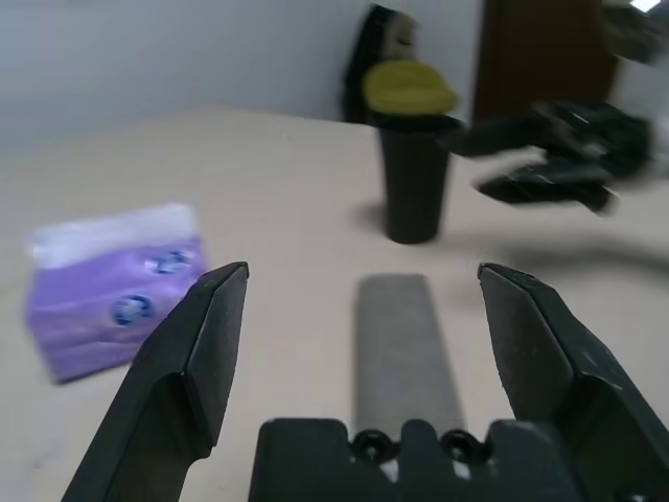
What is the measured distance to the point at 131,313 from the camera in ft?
0.906

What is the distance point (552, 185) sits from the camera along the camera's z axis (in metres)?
0.297

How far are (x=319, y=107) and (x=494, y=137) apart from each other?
1841 millimetres

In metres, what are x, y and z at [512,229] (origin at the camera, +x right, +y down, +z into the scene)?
(0.189, -0.024, 0.435)

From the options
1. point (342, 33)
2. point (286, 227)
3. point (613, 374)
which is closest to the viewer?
point (613, 374)

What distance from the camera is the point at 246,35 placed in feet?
5.211

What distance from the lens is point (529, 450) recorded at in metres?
0.057

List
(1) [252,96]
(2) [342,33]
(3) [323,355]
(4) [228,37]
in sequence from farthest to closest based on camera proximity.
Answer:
(2) [342,33]
(1) [252,96]
(4) [228,37]
(3) [323,355]

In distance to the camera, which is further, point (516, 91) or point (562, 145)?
point (516, 91)

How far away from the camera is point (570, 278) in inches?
13.94

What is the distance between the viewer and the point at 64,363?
0.894 ft

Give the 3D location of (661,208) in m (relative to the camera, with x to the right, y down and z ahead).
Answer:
(0.365, -0.048, 0.456)

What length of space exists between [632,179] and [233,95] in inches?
63.70

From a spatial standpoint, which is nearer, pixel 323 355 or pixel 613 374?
pixel 613 374

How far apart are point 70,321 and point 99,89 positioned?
1318 mm

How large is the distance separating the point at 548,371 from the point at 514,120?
0.914 feet

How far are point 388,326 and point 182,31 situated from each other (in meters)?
1.497

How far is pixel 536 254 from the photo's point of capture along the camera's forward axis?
39.0 centimetres

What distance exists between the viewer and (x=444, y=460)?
5.5 centimetres

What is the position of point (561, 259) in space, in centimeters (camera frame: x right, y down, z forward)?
(21.1, 0.8, 38.1)

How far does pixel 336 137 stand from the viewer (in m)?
0.788

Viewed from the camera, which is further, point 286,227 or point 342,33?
point 342,33
